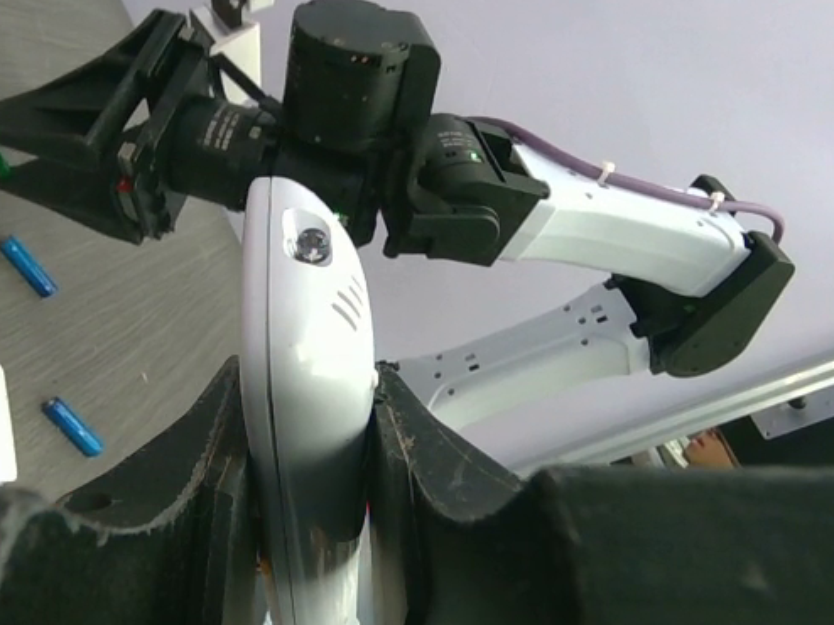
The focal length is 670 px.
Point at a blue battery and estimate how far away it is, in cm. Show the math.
Position in the image: (19, 257)
Endpoints: (3, 238), (51, 294)
Size in pixels = √((51 - 3)² + (294 - 238)²) = 74 px
Actual size ≈ 4.3 cm
Distance from the camera = focal length × actual size / size in pixels = 670 × 4.3 / 74 = 38.9 cm
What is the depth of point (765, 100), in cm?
74.6
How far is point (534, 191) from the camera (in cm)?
35.7
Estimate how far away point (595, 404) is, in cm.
86.0
